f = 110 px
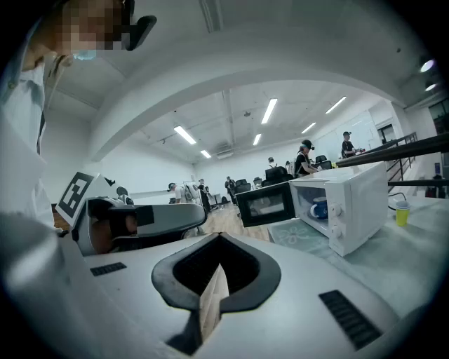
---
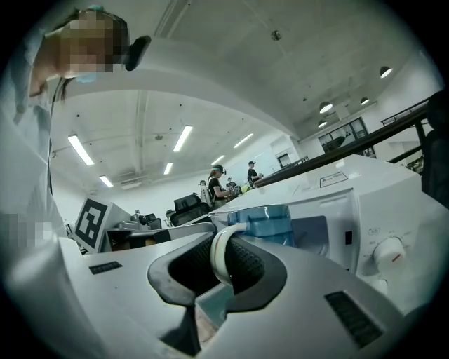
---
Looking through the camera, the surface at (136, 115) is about 1.83 m away.
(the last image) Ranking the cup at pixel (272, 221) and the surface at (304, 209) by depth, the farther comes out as the surface at (304, 209).
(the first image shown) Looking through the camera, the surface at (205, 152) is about 4.82 m away.
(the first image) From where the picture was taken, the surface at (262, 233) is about 1.83 m away.
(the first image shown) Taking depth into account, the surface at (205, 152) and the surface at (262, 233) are 4.10 m apart.
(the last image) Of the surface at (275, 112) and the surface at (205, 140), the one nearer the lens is the surface at (275, 112).
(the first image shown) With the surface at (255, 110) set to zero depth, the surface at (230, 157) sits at 2.32 m.
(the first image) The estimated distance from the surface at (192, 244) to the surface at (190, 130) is 4.02 m.
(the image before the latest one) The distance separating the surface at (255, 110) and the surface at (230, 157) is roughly 2.69 m.
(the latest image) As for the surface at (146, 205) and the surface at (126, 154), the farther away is the surface at (146, 205).
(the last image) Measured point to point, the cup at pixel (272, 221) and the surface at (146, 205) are 5.16 m apart.
